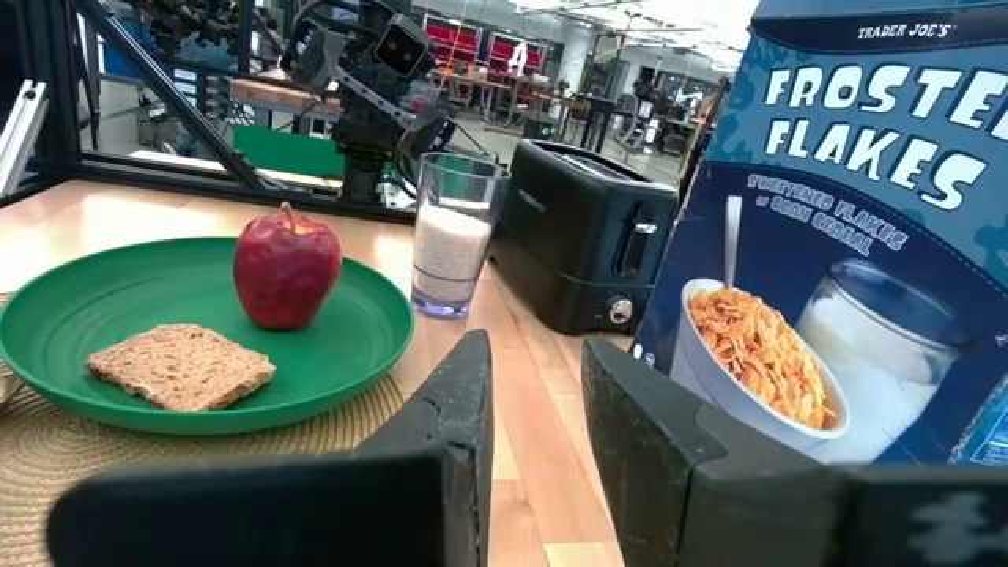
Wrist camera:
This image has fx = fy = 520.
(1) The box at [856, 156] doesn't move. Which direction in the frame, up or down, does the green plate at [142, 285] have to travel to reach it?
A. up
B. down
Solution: A.
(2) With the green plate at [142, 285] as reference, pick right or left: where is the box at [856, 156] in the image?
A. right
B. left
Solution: A.
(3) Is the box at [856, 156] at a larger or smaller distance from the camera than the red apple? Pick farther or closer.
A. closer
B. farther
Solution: A.
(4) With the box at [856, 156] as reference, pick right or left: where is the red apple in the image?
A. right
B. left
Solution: B.
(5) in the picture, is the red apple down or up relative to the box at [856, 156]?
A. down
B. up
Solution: A.
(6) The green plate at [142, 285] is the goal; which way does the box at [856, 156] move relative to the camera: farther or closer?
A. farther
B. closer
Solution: A.
